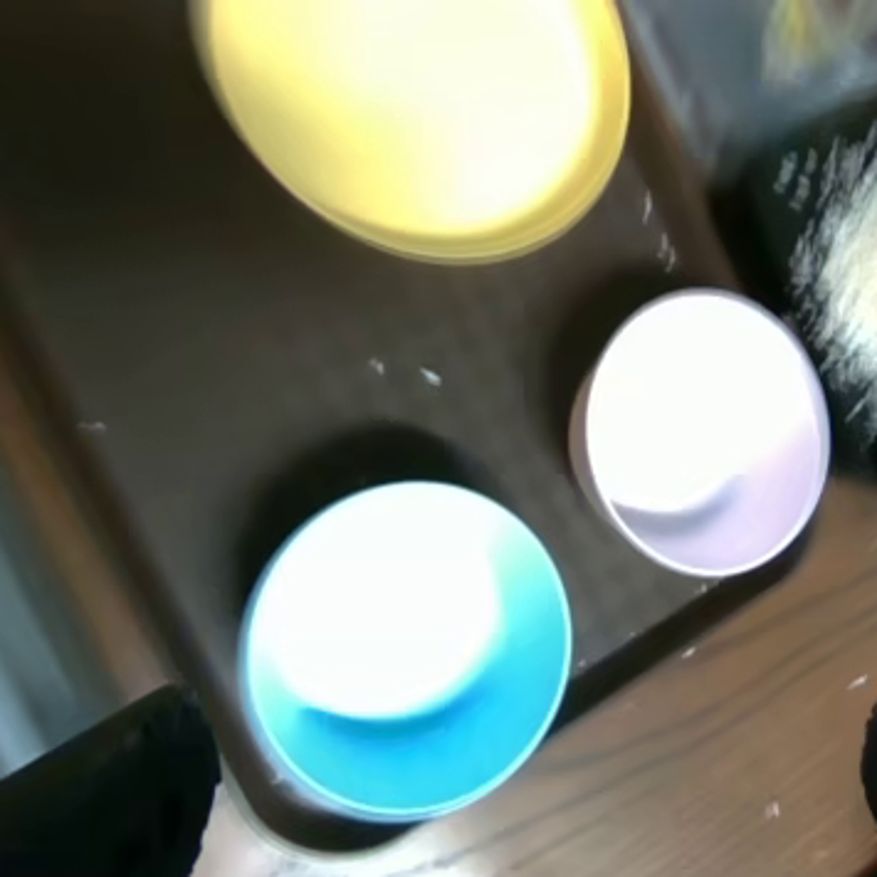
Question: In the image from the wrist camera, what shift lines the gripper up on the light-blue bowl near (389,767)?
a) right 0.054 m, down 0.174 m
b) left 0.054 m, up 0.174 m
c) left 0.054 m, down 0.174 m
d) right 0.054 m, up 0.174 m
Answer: c)

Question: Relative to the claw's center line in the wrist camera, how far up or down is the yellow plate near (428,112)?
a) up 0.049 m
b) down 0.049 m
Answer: a)

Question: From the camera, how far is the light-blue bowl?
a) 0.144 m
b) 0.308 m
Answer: b)

